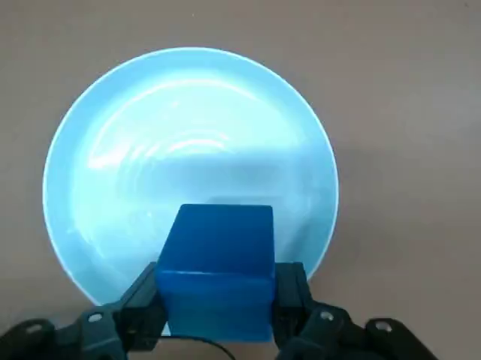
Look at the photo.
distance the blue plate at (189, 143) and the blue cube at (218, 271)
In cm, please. 11.1
